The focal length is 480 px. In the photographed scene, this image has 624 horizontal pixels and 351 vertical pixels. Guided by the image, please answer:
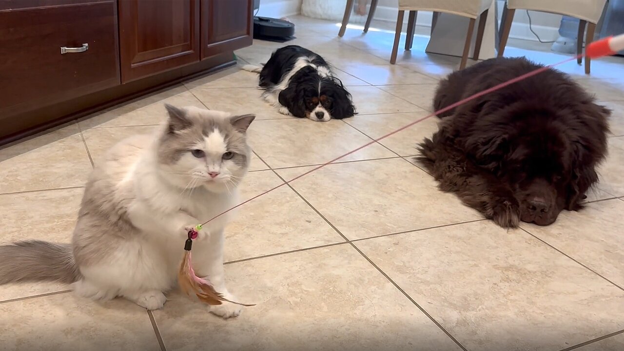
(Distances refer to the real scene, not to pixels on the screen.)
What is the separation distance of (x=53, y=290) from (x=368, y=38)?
4.77 meters

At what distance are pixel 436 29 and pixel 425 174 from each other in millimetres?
3210

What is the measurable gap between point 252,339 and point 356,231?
608 mm

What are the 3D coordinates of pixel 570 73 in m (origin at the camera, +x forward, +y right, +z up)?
(4.31, 2.32, 0.92)

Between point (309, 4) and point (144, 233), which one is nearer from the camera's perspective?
point (144, 233)

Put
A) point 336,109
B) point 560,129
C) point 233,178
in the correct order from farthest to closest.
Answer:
point 336,109, point 560,129, point 233,178

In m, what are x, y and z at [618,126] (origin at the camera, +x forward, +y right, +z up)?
(2.99, 1.91, 0.30)

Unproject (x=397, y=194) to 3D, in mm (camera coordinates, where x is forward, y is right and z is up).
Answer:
(1886, 334, -74)

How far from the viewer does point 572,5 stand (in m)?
3.97

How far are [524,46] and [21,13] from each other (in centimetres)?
552

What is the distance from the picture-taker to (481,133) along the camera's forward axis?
193cm

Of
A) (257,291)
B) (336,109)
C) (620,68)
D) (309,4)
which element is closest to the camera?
(257,291)

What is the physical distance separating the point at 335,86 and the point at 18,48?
1.66 meters

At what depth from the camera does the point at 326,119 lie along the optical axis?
2705mm

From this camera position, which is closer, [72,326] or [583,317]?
[72,326]

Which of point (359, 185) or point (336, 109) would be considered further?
point (336, 109)

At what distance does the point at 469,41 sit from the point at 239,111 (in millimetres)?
2130

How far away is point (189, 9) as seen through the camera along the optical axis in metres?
2.78

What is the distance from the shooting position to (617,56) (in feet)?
18.5

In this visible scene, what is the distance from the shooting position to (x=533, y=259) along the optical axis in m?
1.53

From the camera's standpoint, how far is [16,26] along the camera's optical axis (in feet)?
5.68

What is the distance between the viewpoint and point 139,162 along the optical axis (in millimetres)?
1047

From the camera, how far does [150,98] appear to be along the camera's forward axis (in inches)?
106
